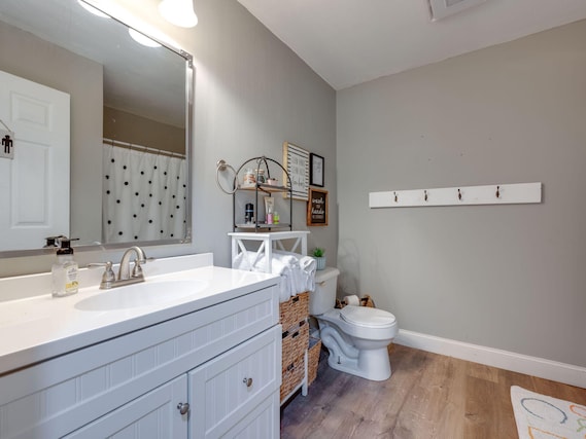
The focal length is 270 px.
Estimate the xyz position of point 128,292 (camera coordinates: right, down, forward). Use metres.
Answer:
(-0.62, 0.28, 1.03)

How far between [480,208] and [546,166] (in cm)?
47

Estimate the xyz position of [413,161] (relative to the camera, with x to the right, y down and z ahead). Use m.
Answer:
(1.03, -0.49, 2.31)

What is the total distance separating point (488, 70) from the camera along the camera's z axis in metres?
2.03

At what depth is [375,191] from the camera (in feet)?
8.13

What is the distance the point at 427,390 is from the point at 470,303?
0.76m

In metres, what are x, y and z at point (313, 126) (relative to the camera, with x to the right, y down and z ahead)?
(0.18, -0.82, 2.39)

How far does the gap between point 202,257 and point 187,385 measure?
2.25 feet

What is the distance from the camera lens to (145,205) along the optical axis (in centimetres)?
124

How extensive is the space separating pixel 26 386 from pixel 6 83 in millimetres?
906

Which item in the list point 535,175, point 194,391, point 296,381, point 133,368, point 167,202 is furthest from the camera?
point 535,175

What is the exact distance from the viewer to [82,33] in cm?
104

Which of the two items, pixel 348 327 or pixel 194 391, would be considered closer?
pixel 194 391

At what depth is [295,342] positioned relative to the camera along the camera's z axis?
5.06ft

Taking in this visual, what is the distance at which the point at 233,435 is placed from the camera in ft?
3.12

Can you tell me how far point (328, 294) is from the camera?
2.02m

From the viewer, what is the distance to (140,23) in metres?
1.22

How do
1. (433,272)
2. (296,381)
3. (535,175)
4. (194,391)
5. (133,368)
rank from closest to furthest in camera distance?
(133,368)
(194,391)
(296,381)
(535,175)
(433,272)

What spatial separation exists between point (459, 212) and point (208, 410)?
6.97 ft

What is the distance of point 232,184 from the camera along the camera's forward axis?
163 centimetres

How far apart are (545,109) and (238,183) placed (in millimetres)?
2147

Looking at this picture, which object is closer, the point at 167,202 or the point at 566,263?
the point at 167,202

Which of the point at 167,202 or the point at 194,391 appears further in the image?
the point at 167,202
